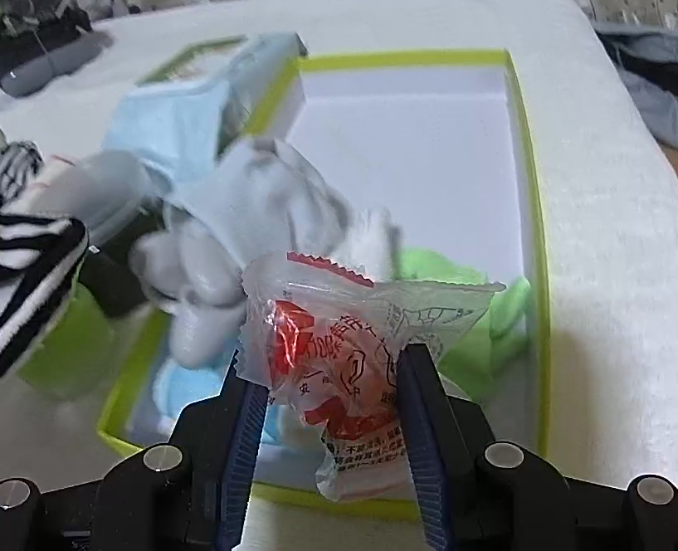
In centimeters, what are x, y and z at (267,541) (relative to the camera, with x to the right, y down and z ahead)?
(-2.5, 9.5, 16.4)

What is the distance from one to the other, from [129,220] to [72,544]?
0.178 metres

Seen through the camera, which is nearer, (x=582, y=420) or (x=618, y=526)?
(x=618, y=526)

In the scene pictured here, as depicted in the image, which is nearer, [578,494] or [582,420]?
[578,494]

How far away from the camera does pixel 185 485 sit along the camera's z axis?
7.6cm

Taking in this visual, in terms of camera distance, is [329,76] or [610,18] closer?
[329,76]

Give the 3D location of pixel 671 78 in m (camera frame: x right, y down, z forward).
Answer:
(0.419, -0.235, 0.504)

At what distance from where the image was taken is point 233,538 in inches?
2.97

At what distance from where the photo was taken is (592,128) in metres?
0.286

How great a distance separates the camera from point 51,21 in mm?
514

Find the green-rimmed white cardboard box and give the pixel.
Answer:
(519, 140)

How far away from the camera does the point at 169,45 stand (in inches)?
20.13

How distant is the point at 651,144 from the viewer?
0.265 meters

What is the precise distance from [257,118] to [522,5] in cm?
31.9

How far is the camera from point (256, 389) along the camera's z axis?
10.4 centimetres

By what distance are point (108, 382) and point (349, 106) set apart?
236 mm

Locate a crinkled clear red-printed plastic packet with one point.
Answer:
[358, 339]

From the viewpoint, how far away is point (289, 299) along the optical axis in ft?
0.389

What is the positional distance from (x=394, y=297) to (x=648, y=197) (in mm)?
194
